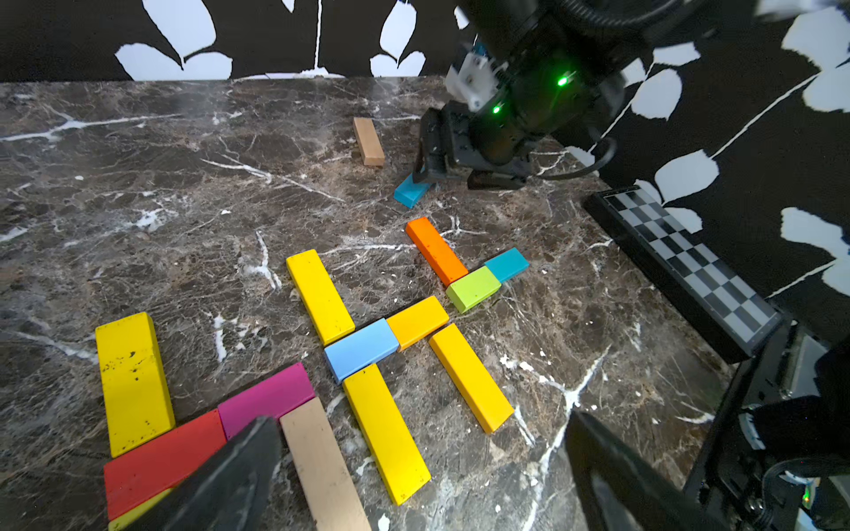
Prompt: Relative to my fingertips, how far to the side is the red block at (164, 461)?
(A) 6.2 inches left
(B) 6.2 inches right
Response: A

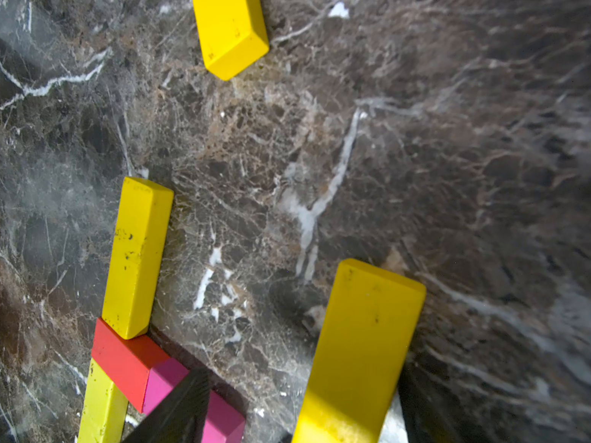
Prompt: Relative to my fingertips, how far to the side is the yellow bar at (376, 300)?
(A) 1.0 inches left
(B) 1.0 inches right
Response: B

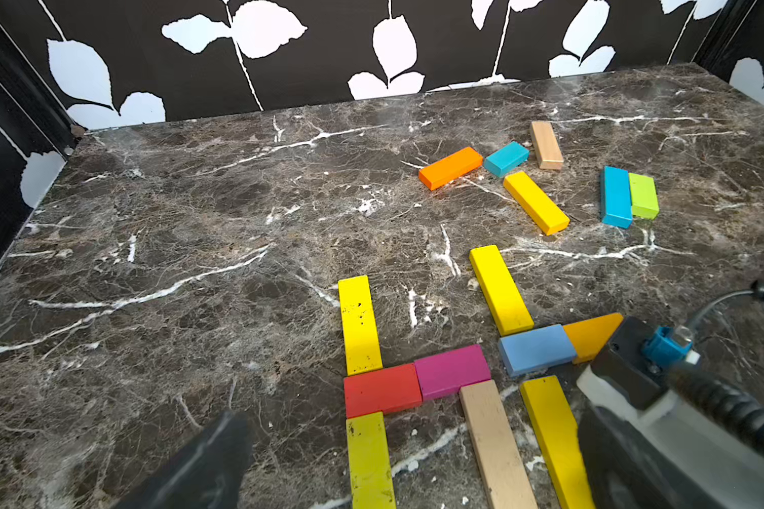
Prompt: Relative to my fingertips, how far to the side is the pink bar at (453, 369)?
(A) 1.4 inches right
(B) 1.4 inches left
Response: A

